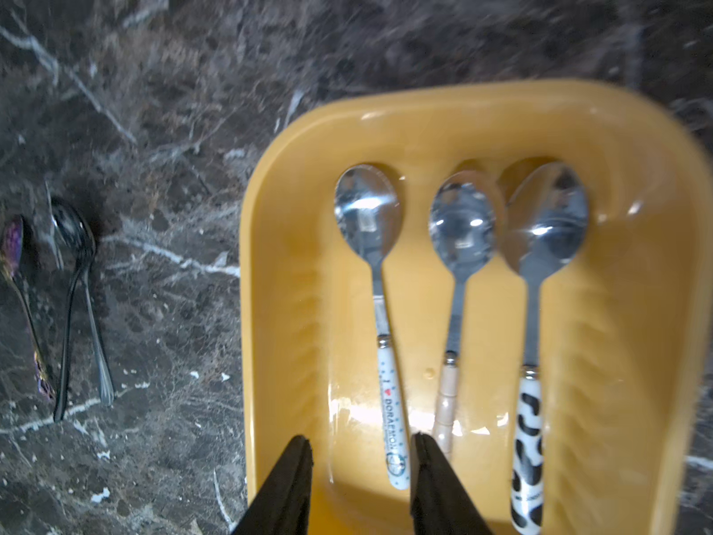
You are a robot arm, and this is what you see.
In camera coordinates, point column 640, row 63 has a depth of 14 centimetres.
Relative to the camera, point column 68, row 409 sits at a depth of 29 centimetres.
Along the camera's viewing axis, point column 442, row 183 is 17 centimetres out.
The camera is separated from point column 297, row 472 by 7 centimetres.
The depth of point column 163, row 202 is 23 centimetres.
